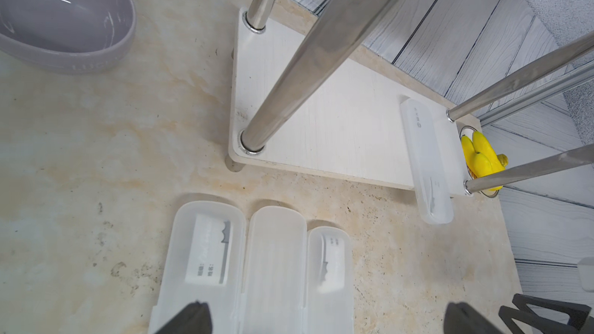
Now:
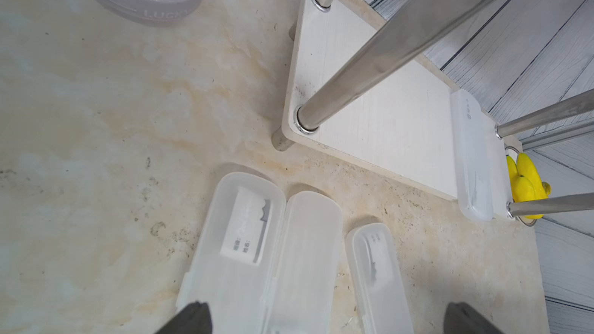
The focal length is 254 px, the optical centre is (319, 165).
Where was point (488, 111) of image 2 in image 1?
[444, 95]
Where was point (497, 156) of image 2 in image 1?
[450, 140]
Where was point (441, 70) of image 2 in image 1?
[392, 64]
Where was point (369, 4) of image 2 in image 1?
[313, 12]
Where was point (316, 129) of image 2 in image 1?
[262, 148]
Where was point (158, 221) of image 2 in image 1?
[117, 262]
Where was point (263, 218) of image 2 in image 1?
[224, 240]
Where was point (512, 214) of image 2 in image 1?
[470, 191]
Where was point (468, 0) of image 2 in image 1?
[346, 37]
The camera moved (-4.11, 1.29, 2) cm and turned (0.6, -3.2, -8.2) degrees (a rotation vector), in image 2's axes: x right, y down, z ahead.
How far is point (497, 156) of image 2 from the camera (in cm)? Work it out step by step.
Match in image 1: (450, 140)
Lens distortion: small
Without the rotation = (450, 140) rotated by (-0.6, 3.2, 8.2) degrees = (471, 162)
Disparity in x = 471 - 497 = -26 px
Pixels from centre = 471 - 319 = 152 px
Depth = (focal length × move right - pixels from centre × move ahead) / disparity = (254 × (-4.11) - 152 × 2) / (-26) = (-1043.94 - 304) / (-26) = -1347.94 / (-26) = 51.8 cm
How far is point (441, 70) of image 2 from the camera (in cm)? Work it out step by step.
Match in image 1: (392, 64)
Lens distortion: small
Without the rotation = (392, 64) rotated by (-0.6, 3.2, 8.2) degrees = (421, 78)
Disparity in x = 421 - 441 = -20 px
Pixels from centre = 421 - 319 = 102 px
Depth = (focal length × move right - pixels from centre × move ahead) / disparity = (254 × (-4.11) - 102 × 2) / (-20) = (-1043.94 - 204) / (-20) = -1247.94 / (-20) = 62.4 cm
